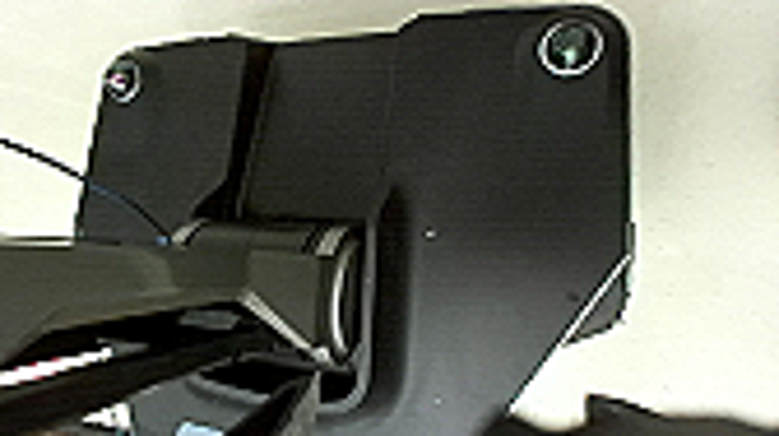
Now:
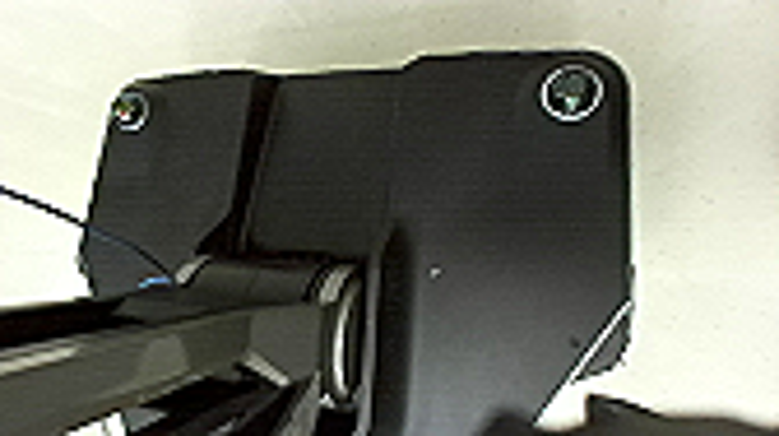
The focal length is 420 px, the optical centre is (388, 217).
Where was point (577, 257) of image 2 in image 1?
[575, 213]
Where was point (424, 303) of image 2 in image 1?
[421, 263]
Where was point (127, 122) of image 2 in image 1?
[121, 91]
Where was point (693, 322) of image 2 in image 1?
[693, 288]
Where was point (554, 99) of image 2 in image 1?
[553, 53]
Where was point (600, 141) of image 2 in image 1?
[600, 94]
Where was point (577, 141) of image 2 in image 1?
[576, 95]
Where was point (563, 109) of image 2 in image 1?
[562, 63]
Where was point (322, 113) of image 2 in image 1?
[317, 79]
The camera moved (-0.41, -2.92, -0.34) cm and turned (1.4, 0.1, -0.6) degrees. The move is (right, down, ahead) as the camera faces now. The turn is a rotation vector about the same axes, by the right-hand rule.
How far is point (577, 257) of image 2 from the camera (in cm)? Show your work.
In image 1: (575, 213)
Lens distortion: small
Corrected for the turn = (575, 213) rotated by (-1.4, -0.1, 0.6) degrees = (574, 225)
Shift in y = 225 − 257 = -32 px
Pixels from centre = 225 − 217 = 8 px
Depth = (focal length × move down − pixels from centre × move ahead) ÷ shift = (420 × (-2.92) − 8 × (-0.34)) ÷ (-32) = (-1226.4 − (-2.72)) ÷ (-32) = -1223.68 ÷ (-32) = 38.2 cm
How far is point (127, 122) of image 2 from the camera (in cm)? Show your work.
In image 1: (121, 91)
Lens distortion: small
Corrected for the turn = (121, 91) rotated by (-1.4, -0.1, 0.6) degrees = (123, 99)
Shift in y = 99 − 122 = -23 px
Pixels from centre = 99 − 217 = -118 px
Depth = (focal length × move down − pixels from centre × move ahead) ÷ shift = (420 × (-2.92) − (-118) × (-0.34)) ÷ (-23) = (-1226.4 − 40.12) ÷ (-23) = -1266.52 ÷ (-23) = 55.1 cm
